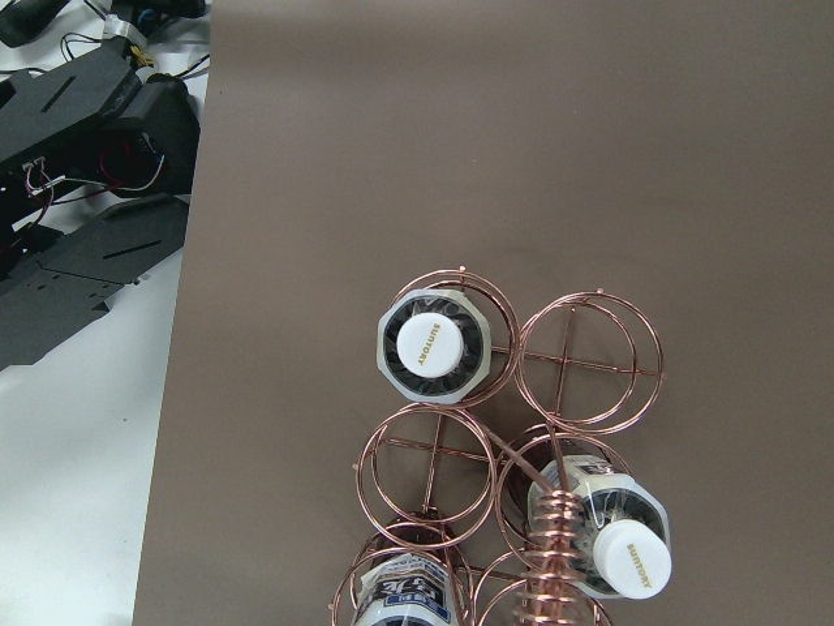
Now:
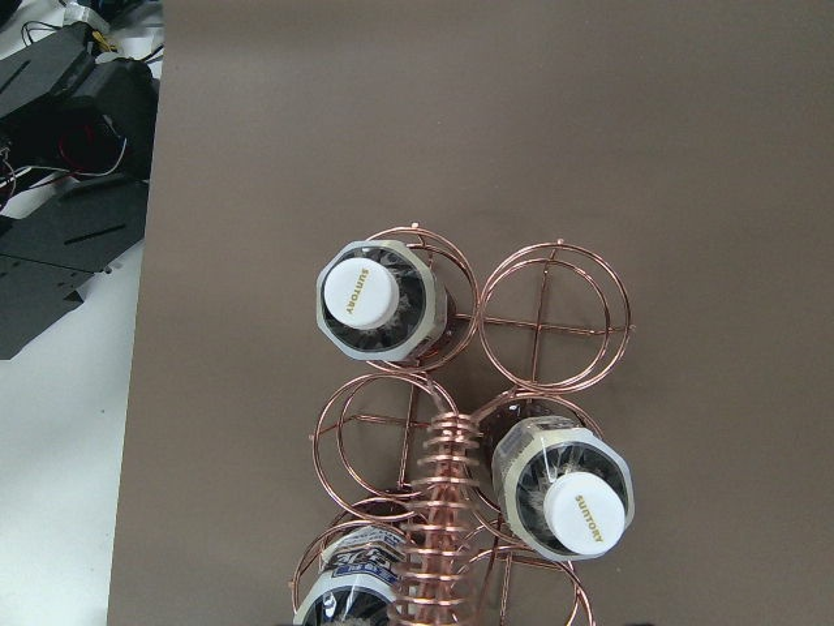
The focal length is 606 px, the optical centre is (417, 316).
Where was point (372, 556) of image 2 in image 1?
[418, 585]
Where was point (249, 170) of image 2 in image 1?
[289, 195]
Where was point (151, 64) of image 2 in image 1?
[187, 80]
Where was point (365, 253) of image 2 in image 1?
[430, 304]
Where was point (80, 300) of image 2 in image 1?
[106, 309]
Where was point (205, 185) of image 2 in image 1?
[244, 208]
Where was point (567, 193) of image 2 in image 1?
[596, 234]
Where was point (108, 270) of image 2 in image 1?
[137, 281]
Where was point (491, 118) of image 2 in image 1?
[526, 158]
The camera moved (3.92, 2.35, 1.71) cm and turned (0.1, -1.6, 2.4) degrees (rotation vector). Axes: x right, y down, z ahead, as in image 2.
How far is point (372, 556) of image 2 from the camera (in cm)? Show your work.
Same point in image 1: (418, 585)
Lens distortion: small
With the camera's turn undone = (418, 585) rotated by (-0.1, 1.6, -2.4) degrees = (446, 586)
Shift in x = 446 − 372 = 74 px
Pixels from centre = 446 − 417 = 29 px
Depth = (focal length × move right − pixels from centre × move ahead) ÷ shift = (606 × 3.92 − 29 × 1.71) ÷ 74 = (2375.52 − 49.59) ÷ 74 = 2325.93 ÷ 74 = 31.4 cm
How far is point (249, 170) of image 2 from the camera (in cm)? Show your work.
Same point in image 1: (289, 195)
Lens distortion: small
With the camera's turn undone = (289, 195) rotated by (-0.1, 1.6, -2.4) degrees = (302, 202)
Shift in x = 302 − 249 = 53 px
Pixels from centre = 302 − 417 = -115 px
Depth = (focal length × move right − pixels from centre × move ahead) ÷ shift = (606 × 3.92 − (-115) × 1.71) ÷ 53 = (2375.52 − (-196.65)) ÷ 53 = 2572.17 ÷ 53 = 48.5 cm
